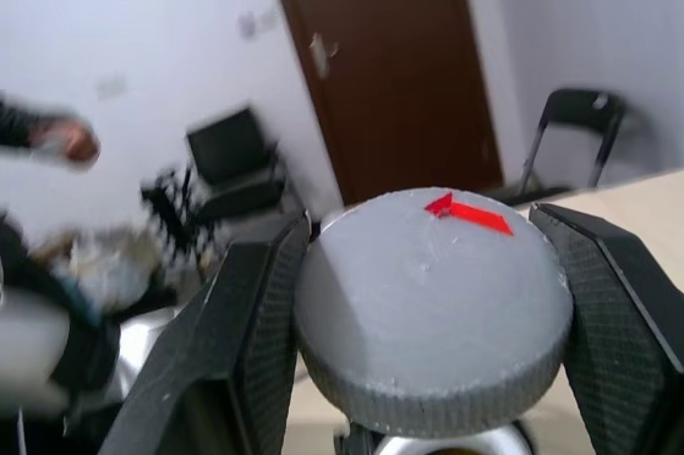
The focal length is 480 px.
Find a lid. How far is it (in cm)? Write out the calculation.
Pixel: (433, 310)
Edges: (296, 325), (571, 299)
Size in pixels = √((571 - 296)² + (325 - 299)²) = 276 px
Actual size ≈ 4.6 cm
Depth = focal length × actual size / size in pixels = 480 × 4.6 / 276 = 8.0 cm
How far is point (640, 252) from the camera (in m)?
0.075
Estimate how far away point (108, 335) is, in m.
0.324
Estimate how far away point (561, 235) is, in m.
0.090
